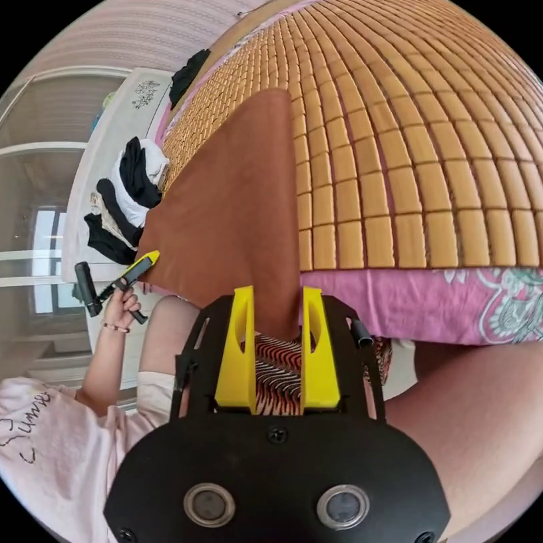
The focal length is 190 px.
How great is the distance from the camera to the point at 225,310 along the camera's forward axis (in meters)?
0.098

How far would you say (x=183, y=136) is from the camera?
0.572 metres

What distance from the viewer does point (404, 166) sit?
0.120m

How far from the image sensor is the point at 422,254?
113 millimetres

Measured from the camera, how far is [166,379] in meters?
0.322

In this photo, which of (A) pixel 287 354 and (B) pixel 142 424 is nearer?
(B) pixel 142 424

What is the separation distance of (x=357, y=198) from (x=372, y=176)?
26mm

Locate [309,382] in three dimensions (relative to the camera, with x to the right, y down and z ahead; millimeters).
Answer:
(14, 41, 60)

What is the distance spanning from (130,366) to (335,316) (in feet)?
5.363

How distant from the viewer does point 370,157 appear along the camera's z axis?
0.140 metres

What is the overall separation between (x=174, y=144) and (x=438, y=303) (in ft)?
3.246

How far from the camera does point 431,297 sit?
11.3cm

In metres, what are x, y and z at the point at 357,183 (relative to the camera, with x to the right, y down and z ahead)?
(0.077, -0.081, 0.151)

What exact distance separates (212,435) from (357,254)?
0.510 ft

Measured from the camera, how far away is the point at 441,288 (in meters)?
0.106

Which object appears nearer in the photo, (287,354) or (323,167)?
(323,167)

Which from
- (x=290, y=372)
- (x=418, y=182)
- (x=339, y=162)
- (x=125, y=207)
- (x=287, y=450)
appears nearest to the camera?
(x=287, y=450)

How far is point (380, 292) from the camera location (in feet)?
0.464

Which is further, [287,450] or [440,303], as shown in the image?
[440,303]

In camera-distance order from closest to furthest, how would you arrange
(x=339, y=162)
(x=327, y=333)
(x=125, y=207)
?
(x=327, y=333) → (x=339, y=162) → (x=125, y=207)

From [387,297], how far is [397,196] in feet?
0.276

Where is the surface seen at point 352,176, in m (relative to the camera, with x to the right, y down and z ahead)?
(0.075, -0.091, 0.154)

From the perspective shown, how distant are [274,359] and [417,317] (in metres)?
0.307
